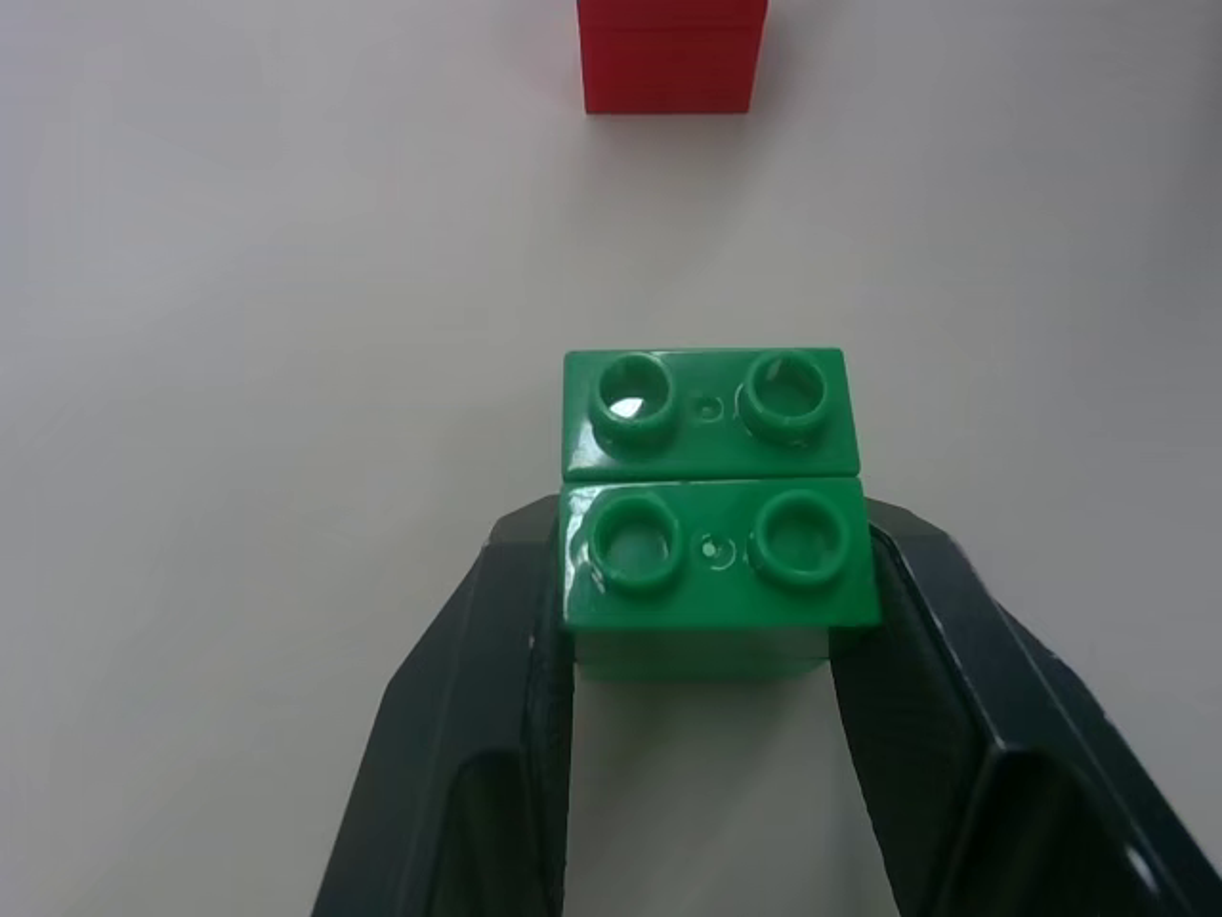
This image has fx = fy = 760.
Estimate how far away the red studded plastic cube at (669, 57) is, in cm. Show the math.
Physical size ~ 3.2 cm
Endpoints: (581, 57), (758, 57)
Size in pixels = 758 - 581 = 177 px
Distance = focal length * physical size / size in pixels = 760 * 3.2 / 177 = 13.7 cm
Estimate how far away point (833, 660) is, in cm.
9.0
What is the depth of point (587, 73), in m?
0.139
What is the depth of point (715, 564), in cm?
7.7
